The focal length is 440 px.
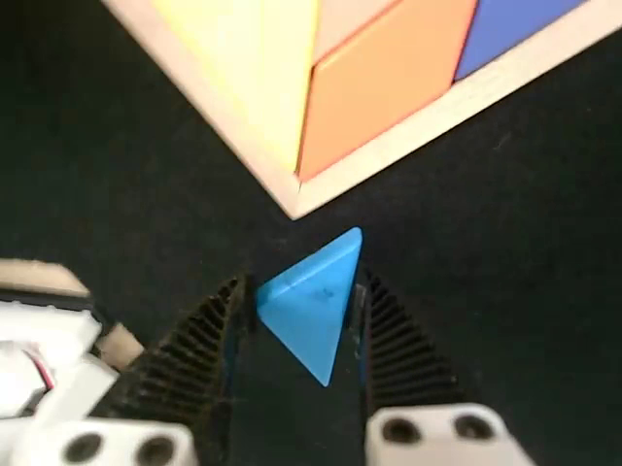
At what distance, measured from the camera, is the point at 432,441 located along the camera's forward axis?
75mm

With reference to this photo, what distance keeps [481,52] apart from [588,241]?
0.077m

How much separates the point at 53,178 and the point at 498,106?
0.144 meters

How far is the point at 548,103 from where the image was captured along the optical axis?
0.414 ft

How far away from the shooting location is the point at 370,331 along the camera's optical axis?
0.103 meters

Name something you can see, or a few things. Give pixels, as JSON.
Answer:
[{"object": "light blue triangle", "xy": [312, 301]}]

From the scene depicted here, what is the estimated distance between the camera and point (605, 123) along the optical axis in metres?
0.128

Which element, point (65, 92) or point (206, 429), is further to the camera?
point (65, 92)

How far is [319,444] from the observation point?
0.713ft

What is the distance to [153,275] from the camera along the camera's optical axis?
0.561 feet

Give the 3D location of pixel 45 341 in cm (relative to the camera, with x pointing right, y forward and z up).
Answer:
(-10.7, 18.2, -4.7)

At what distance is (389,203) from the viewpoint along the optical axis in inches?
5.78

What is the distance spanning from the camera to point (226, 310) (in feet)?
0.363

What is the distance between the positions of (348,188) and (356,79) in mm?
35

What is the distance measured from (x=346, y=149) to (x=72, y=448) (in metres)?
0.100

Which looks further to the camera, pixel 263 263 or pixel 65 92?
pixel 263 263

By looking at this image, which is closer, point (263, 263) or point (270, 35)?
point (270, 35)

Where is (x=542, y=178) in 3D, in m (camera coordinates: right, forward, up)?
(0.074, 0.138, 0.015)
